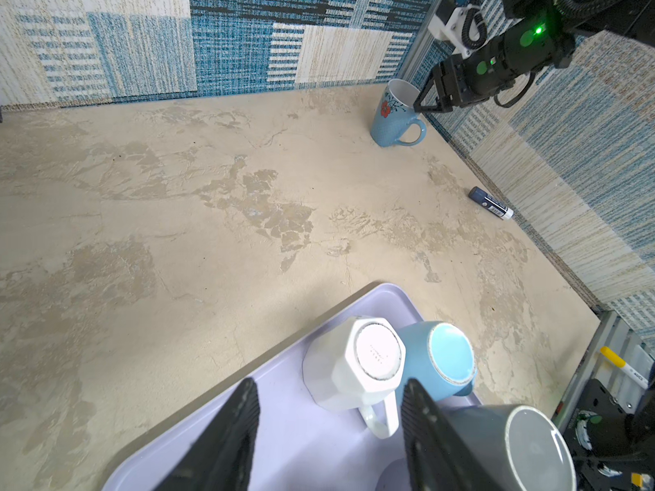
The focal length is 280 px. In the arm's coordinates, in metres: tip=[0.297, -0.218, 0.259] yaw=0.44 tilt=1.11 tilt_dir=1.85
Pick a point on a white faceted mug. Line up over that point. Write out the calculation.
White faceted mug: at (355, 365)
Spot straight below the gripper: (258, 430)
Error right in the image ≈ 0.065 m
Error up in the image ≈ 0.040 m
Image right, in the arm's axes = (cos(yaw), sin(yaw)) = (cos(0.44), sin(0.44)) = (0.905, 0.426)
Image up, in the arm's axes = (-sin(yaw), cos(yaw)) = (-0.426, 0.905)
Move = error right × image right + error up × image up = 0.065 × (0.905, 0.426) + 0.040 × (-0.426, 0.905) = (0.042, 0.064) m
Goal = tip + move = (0.297, -0.218) + (0.042, 0.064) = (0.339, -0.154) m
Length of the move = √(0.042² + 0.064²) = 0.077 m
Lined up before the move (within 0.02 m)? 0.077 ≥ 0.02, so no
